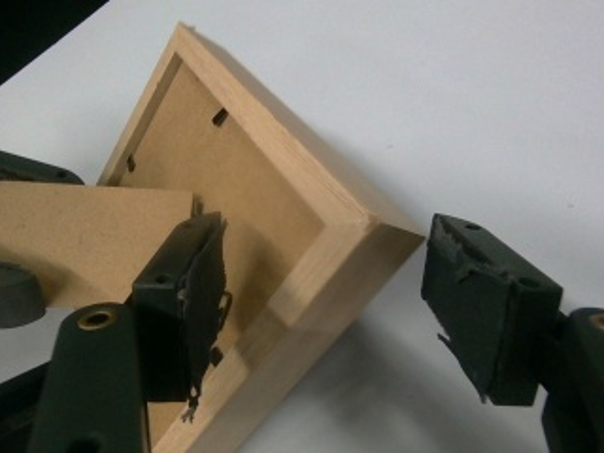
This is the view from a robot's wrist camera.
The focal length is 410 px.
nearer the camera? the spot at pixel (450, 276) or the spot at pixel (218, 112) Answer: spot at pixel (450, 276)
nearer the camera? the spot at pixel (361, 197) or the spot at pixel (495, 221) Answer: spot at pixel (361, 197)
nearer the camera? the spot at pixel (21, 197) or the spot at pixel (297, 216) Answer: spot at pixel (297, 216)
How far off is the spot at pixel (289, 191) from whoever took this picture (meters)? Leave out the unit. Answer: 0.11
